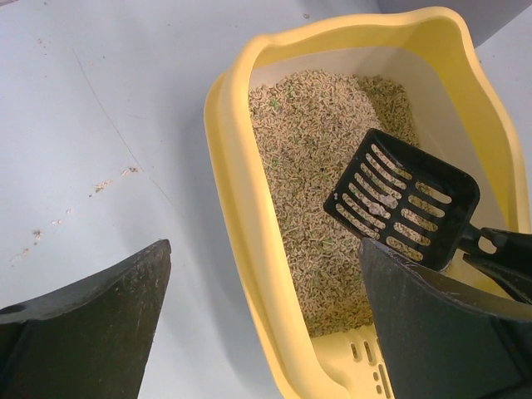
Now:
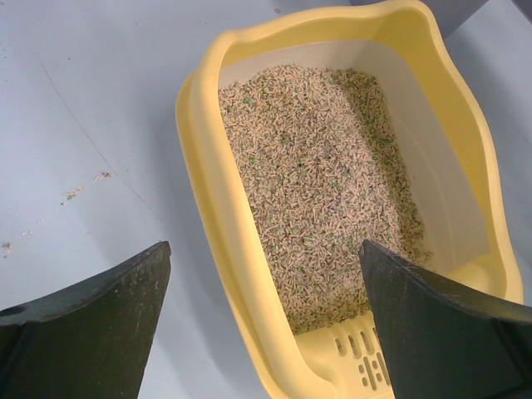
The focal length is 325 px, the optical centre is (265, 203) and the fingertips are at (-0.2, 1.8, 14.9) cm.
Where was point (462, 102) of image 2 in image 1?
[492, 113]
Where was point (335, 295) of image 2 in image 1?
[351, 301]
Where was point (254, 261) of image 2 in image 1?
[275, 261]
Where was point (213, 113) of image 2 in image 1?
[242, 116]
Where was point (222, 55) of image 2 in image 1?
[254, 58]
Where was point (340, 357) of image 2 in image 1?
[355, 362]
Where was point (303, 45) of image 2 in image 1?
[331, 51]
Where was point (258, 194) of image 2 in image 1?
[279, 196]
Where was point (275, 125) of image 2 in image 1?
[300, 128]
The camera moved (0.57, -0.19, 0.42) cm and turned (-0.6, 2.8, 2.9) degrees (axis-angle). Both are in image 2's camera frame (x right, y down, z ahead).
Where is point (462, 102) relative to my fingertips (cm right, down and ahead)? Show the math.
In image 1: (492, 113)
Lens distortion: small
With the camera's turn undone = (492, 113) rotated by (0.6, -2.8, -2.9) degrees = (465, 102)
Disparity in x = 465 - 462 = 3 px, too small to triangulate
Depth ≈ 29.3 cm
Right of the camera ≈ 18.2 cm
Down from the camera ≈ -9.3 cm
From the fingertips = (right, down, depth) - fingertips = (18.2, -9.3, 29.3) - (-0.2, 1.8, 14.9) = (18.4, -11.1, 14.4) cm
Between the fingers? no
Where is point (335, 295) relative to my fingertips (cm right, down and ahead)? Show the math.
In image 1: (351, 301)
Lens distortion: small
With the camera's turn undone = (351, 301) rotated by (0.6, -2.8, -2.9) degrees = (339, 292)
Disparity in x = 339 - 335 = 4 px, too small to triangulate
Depth ≈ 35.2 cm
Right of the camera = (x - centre x) × depth / focal length = (335 - 265) × 35.2 / 325 = 7.6 cm
Down from the camera = (y - centre y) × depth / focal length = (295 - 203) × 35.2 / 325 = 10.0 cm
From the fingertips = (right, down, depth) - fingertips = (7.6, 10.0, 35.2) - (-0.2, 1.8, 14.9) = (7.8, 8.2, 20.3) cm
Between the fingers? no
